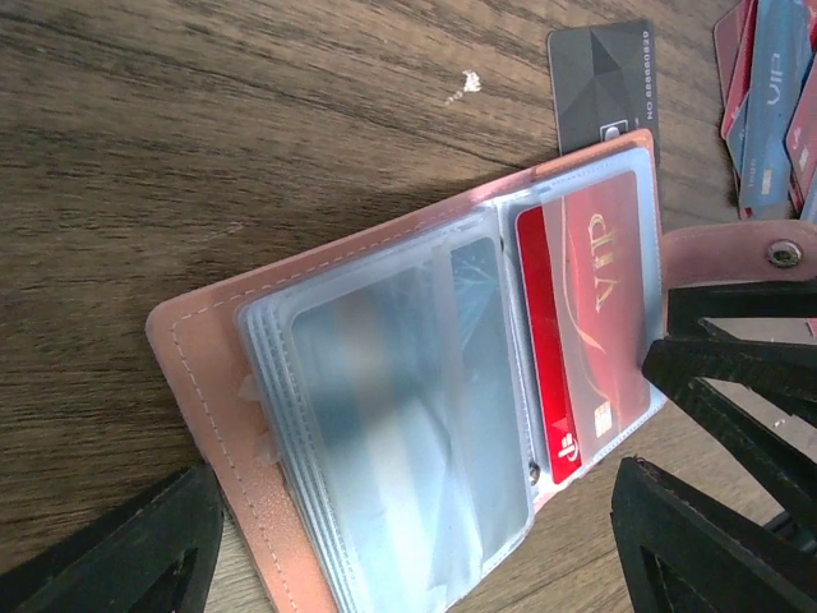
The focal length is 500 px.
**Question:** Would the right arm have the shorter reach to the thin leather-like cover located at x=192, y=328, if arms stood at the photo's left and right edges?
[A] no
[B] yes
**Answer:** [A] no

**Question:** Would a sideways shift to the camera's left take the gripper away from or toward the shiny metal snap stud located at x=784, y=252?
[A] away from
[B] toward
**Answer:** [A] away from

